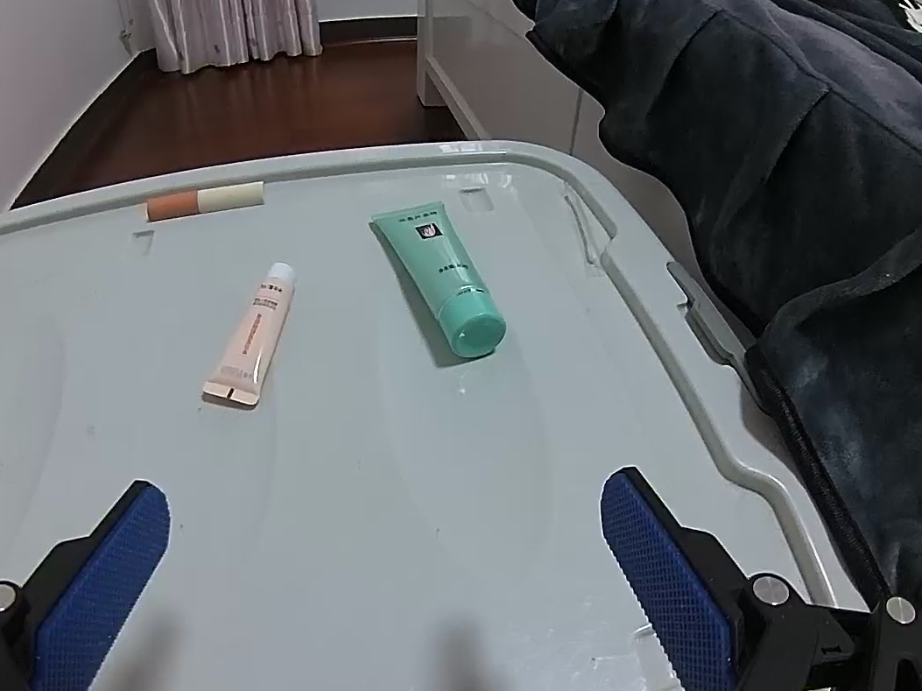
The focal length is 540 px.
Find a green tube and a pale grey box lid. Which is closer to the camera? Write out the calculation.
Green tube: pixel (444, 278), depth ≈ 26.5 cm
Pale grey box lid: pixel (48, 409), depth ≈ 23.6 cm
Compare the depths: 23.6 < 26.5
Closer: pale grey box lid
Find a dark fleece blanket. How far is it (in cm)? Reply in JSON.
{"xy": [819, 216], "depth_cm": 20.5}
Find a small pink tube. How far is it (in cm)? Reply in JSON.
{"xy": [254, 343], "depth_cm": 25.6}
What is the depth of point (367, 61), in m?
1.655
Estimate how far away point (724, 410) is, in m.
0.216
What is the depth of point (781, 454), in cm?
19.4
